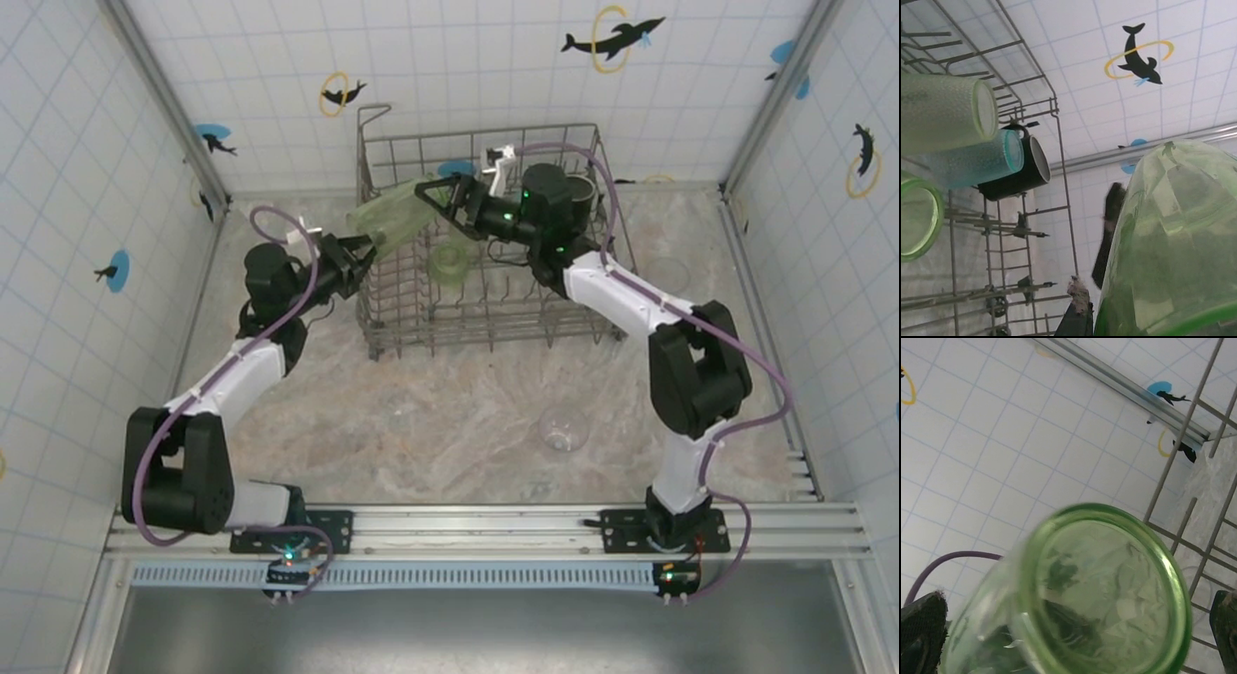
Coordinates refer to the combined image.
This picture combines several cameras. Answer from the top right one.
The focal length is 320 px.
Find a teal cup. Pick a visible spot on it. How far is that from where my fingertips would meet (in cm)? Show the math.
Where the fingertips would meet: at (1099, 306), depth: about 9.6 cm
Teal cup: at (974, 158), depth: about 37.8 cm
Ahead = object depth - fingertip depth = 37.8 - 9.6 = 28.2 cm
Right of the fingertips: about -14.5 cm
Down from the fingertips: about -7.8 cm
Distance = sqrt(ahead^2 + right^2 + down^2) = sqrt(28.2^2 + (-14.5)^2 + (-7.8)^2) = 32.7 cm
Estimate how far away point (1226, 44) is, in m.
0.58
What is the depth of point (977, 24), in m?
0.46
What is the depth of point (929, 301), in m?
0.39
